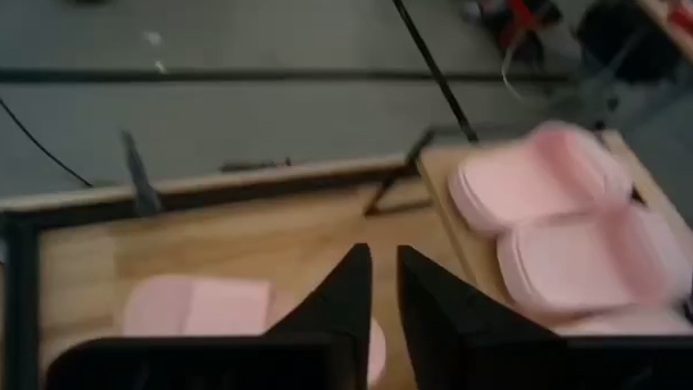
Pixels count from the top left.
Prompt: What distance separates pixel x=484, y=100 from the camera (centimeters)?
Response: 232.1 cm

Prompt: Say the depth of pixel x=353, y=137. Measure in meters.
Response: 1.793 m

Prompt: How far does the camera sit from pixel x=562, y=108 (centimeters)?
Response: 256.5 cm

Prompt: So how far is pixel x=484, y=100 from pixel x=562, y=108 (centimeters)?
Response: 69.4 cm

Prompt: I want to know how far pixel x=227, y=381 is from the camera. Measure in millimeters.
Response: 35 mm

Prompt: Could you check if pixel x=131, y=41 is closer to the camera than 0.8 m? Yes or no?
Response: no

